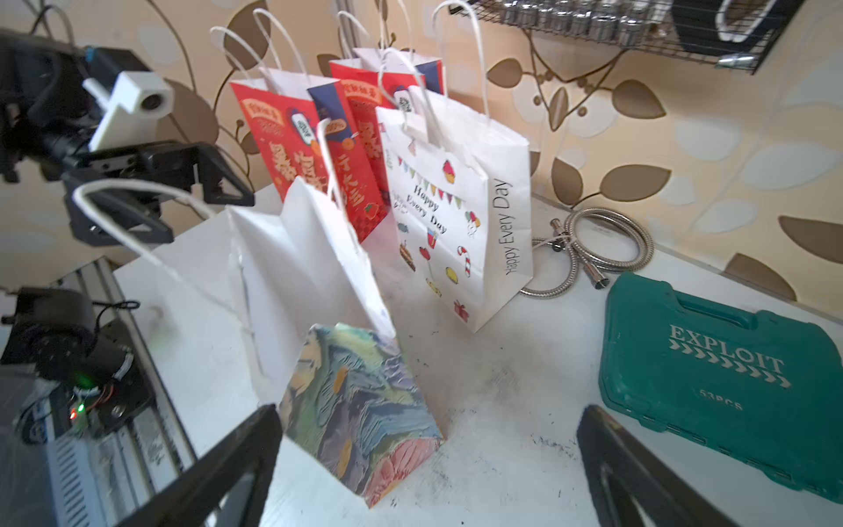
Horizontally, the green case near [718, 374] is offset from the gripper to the right.
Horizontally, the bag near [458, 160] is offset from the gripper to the right.
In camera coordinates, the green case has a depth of 13.5 in.
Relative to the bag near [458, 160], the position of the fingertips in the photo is lower.
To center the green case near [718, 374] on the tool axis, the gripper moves 13.2 in to the right and 7.0 in down.
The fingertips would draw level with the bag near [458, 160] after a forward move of 9.1 in.
